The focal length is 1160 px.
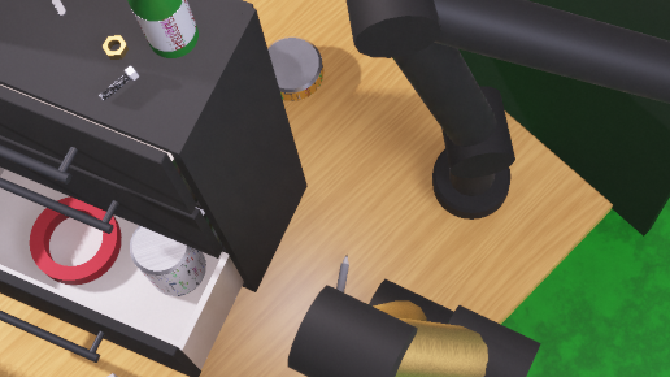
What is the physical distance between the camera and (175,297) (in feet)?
4.919

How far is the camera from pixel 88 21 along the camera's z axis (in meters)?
1.094

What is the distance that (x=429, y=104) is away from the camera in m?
1.211

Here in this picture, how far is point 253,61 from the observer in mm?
1139

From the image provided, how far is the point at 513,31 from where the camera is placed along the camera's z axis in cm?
103.8

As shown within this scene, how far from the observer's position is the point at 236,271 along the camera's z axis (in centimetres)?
144.9

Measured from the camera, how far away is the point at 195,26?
41.94 inches

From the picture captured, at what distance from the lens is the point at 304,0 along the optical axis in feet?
5.393

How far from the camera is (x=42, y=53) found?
1.086 metres
